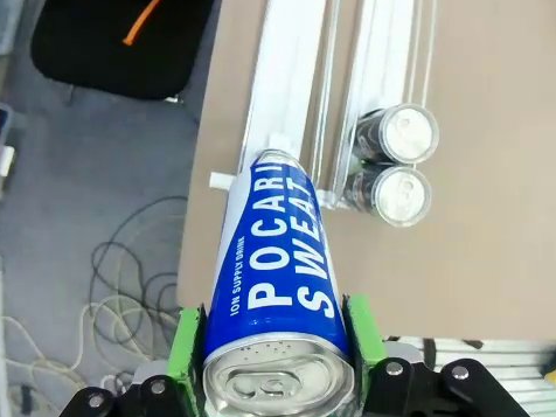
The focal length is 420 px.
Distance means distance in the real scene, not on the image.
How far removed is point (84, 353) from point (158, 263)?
0.494 m

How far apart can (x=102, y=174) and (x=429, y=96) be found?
3.980ft

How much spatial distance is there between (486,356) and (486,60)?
0.545 meters

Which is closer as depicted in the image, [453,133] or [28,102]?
[453,133]

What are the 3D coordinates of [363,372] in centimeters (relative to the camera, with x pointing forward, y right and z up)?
(11.1, 2.4, -4.6)

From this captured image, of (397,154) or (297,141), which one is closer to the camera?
(397,154)

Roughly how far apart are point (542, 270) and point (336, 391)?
0.578 m

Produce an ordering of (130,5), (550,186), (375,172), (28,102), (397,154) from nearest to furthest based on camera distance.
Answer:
(397,154)
(375,172)
(550,186)
(130,5)
(28,102)

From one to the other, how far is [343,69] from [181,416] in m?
0.477

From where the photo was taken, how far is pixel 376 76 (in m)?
0.501

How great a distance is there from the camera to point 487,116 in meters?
0.522

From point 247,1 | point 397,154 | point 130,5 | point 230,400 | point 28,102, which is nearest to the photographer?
point 230,400

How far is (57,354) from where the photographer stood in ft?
4.775

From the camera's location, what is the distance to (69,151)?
1391mm

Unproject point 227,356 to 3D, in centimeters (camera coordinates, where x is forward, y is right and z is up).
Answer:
(11.8, -1.5, -4.3)

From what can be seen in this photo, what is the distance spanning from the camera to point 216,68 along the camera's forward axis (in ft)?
1.616

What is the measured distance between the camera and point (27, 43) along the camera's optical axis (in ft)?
4.403

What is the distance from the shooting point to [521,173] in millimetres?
534

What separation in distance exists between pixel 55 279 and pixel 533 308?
1.514 metres

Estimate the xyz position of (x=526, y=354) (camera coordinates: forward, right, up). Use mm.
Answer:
(724, 507, -296)

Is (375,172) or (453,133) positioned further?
(453,133)

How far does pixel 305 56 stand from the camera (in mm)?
493

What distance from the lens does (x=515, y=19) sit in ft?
1.670
